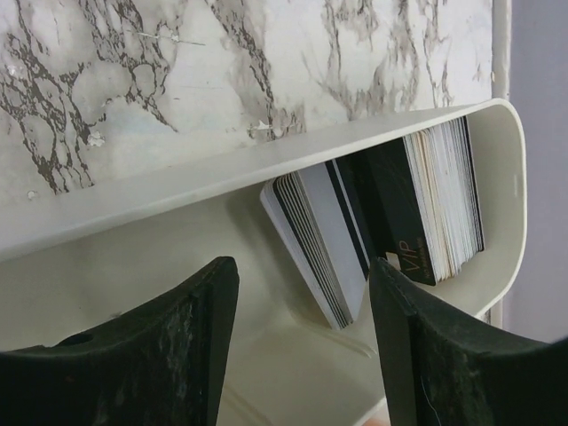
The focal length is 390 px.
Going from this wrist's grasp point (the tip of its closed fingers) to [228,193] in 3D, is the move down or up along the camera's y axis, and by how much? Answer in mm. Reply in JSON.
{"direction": "up", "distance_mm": 29}

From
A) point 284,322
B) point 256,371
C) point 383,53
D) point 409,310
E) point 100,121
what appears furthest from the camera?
point 383,53

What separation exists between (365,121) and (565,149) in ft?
0.740

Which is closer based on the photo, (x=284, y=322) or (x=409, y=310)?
(x=409, y=310)

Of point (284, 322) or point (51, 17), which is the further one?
point (284, 322)

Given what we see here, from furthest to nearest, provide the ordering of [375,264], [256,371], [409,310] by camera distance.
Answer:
[256,371], [375,264], [409,310]

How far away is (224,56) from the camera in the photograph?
0.178 meters

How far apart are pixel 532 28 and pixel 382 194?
10.16 inches

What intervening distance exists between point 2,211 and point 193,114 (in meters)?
0.079

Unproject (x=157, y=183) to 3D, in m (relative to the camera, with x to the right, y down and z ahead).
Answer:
(-0.044, -0.010, 0.140)

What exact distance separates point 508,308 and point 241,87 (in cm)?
36.6

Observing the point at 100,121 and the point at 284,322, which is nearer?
the point at 100,121

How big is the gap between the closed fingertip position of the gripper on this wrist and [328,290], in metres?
0.047

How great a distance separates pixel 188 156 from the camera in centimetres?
17.4

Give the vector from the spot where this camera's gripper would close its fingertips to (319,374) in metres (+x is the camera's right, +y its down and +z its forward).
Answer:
(0.009, 0.051, 0.018)

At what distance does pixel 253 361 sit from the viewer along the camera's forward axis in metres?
0.185

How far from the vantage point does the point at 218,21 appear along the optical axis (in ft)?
0.574

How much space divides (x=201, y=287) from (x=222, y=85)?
10.5 centimetres

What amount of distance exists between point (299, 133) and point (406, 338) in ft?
0.473

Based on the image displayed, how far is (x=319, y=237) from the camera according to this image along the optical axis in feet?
0.609

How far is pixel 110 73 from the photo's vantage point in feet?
0.501

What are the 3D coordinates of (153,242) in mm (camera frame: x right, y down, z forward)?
(-55, 13, 168)

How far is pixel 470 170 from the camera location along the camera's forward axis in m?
0.209

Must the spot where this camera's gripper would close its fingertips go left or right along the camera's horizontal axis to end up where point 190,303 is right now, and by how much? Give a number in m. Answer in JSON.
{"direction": "left", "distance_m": 0.030}

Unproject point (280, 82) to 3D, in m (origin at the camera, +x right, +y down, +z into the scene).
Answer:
(-0.002, -0.066, 0.197)

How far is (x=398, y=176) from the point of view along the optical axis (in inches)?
7.43

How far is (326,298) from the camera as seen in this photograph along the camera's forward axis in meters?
0.189
